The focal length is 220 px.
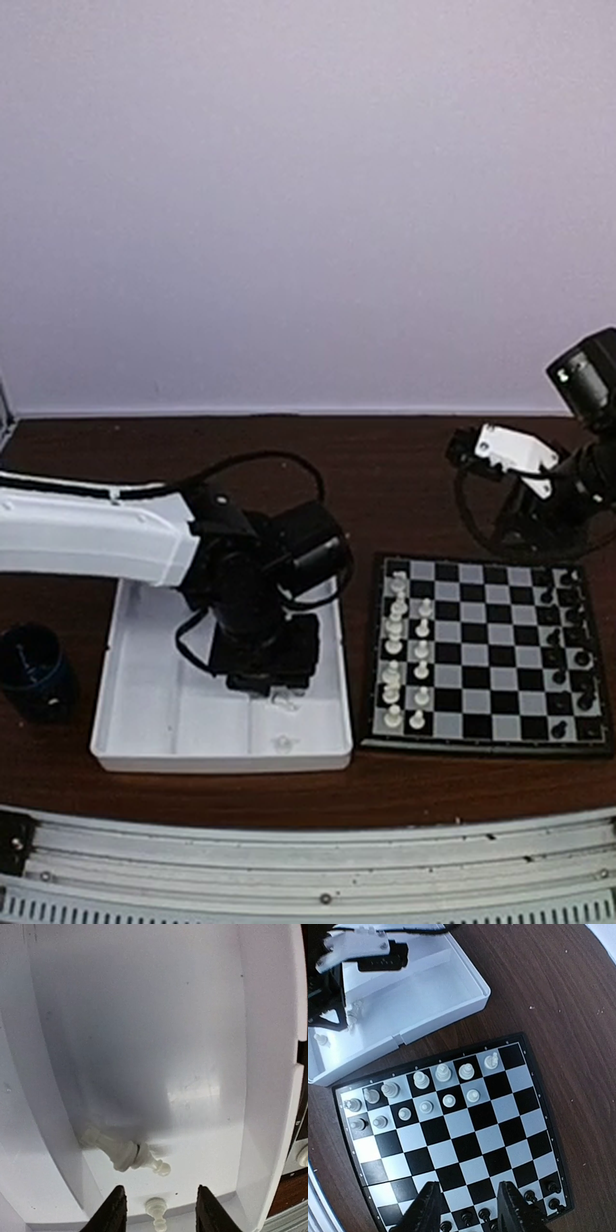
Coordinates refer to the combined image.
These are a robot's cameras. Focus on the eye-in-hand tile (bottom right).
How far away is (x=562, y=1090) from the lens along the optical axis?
0.306 m

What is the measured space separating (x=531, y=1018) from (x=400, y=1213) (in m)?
0.340

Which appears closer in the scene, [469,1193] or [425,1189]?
[425,1189]

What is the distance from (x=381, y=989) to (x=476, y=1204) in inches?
13.33

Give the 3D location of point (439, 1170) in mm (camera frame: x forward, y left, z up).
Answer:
(258, 28, -116)

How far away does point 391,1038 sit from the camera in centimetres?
25.6

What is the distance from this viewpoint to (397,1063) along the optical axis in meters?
0.292

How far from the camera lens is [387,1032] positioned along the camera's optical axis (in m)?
0.294

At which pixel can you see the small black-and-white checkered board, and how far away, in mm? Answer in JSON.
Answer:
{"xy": [462, 1135], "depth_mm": 267}

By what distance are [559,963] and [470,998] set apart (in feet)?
0.660

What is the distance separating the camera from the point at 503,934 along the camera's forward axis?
1.141 ft

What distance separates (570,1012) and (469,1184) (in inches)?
12.31

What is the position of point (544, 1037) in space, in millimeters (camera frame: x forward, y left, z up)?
(317, -128, 62)

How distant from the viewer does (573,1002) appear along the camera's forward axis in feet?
1.097

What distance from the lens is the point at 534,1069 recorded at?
298 mm

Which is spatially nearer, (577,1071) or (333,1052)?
(333,1052)

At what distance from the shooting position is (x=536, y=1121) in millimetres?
278

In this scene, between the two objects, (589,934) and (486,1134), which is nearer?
(486,1134)
